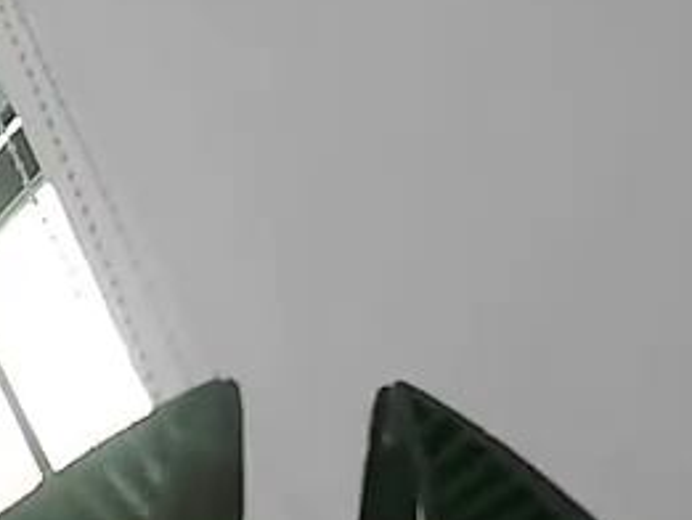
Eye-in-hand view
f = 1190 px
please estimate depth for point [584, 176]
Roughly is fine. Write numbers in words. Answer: Twenty-one inches
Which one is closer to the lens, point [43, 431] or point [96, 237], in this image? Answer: Point [96, 237]
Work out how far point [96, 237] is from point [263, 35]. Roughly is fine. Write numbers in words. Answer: Eight inches
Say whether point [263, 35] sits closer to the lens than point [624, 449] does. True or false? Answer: False
